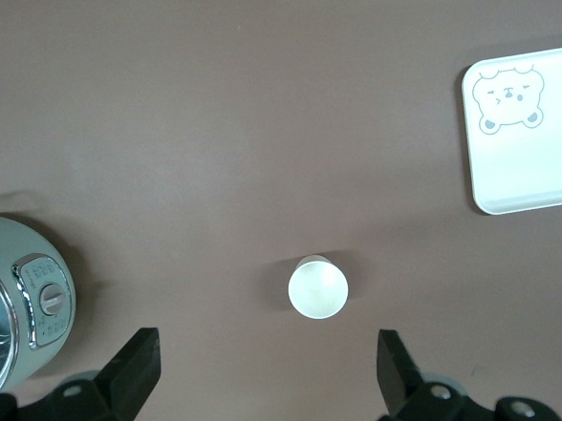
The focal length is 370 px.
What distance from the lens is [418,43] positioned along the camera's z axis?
51.9cm

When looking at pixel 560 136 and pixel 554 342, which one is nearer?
pixel 560 136

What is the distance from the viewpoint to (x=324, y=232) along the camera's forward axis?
1.810 feet

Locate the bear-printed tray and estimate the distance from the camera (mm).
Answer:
[528, 180], 531 mm

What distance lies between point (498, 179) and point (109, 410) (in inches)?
22.72

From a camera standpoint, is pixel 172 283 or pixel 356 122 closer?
pixel 356 122

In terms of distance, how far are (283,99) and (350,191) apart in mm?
165

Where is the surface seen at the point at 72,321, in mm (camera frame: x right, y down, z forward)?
(-309, 164, 553)

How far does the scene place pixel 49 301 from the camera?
491 mm

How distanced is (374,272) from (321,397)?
21.7 centimetres

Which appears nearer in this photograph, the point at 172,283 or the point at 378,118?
the point at 378,118

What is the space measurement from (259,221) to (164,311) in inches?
8.02

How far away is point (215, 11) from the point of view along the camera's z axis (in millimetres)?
524

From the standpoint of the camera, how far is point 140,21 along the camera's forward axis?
529 mm

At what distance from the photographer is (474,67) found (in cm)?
51.4

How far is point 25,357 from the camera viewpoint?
469 millimetres

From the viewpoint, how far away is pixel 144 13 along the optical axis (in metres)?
0.527

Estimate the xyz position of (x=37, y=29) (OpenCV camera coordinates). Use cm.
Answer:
(-34.7, -25.9, 53.4)
